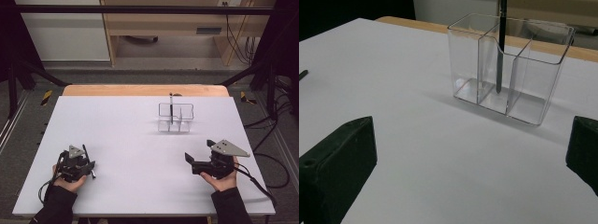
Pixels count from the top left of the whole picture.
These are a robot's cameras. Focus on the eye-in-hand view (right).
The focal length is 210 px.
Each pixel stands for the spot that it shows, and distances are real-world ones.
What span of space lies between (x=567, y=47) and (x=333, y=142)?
226 mm

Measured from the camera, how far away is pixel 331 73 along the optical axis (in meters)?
0.385

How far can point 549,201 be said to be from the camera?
0.601ft

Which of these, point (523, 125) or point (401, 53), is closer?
point (523, 125)

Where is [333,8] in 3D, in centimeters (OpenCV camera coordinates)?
(-64.3, -58.5, 116.8)

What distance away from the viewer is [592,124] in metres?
0.078

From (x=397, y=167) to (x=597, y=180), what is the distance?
7.33 inches

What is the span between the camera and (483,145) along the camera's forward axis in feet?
0.776

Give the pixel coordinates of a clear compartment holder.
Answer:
(510, 68)

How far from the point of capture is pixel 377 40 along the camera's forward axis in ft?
1.594

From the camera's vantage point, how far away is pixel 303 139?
26.4 centimetres

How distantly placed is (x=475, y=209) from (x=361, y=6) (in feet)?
4.866

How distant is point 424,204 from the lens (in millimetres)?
190

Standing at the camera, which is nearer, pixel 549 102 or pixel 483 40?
pixel 483 40

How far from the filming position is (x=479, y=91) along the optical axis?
0.269m

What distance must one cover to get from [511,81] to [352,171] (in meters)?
0.197

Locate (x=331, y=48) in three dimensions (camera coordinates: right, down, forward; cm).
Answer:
(-26.3, -14.4, 47.1)

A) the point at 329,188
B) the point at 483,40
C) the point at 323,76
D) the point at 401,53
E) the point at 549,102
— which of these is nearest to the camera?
the point at 329,188
